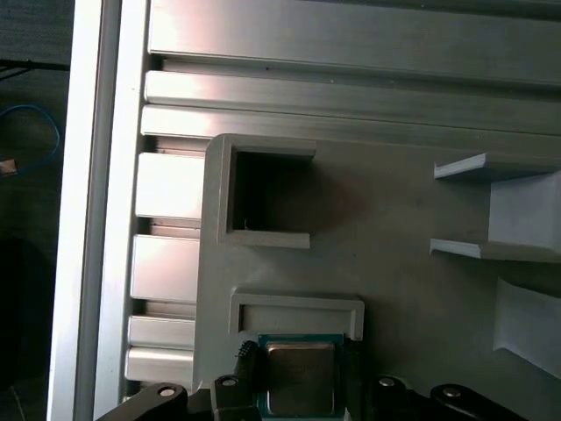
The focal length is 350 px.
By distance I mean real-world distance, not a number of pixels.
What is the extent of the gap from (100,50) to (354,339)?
0.18 m

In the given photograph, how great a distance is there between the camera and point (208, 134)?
0.559 ft

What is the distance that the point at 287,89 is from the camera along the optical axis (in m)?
0.17

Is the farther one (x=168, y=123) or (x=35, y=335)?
(x=35, y=335)

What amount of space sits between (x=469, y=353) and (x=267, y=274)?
0.10 meters

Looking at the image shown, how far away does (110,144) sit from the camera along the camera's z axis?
17.2cm

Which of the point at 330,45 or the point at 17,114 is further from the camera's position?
the point at 17,114

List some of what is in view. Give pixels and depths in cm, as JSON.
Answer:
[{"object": "cpu", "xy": [301, 381], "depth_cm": 14.9}, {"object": "shallow grey holder", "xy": [297, 310], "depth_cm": 15.5}]

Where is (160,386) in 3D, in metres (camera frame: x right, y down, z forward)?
(-0.037, 0.054, 0.109)

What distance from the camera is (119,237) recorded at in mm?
171

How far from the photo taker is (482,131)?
17.1cm

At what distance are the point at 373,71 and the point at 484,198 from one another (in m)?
0.08

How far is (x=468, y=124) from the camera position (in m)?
0.17

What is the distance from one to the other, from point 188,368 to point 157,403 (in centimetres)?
7.6

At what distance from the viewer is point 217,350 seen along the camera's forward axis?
16.3 cm

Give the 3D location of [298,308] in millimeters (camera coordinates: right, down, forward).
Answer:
(9, 41, 155)

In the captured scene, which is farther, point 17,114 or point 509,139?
point 17,114

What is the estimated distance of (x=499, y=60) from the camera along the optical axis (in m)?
0.17
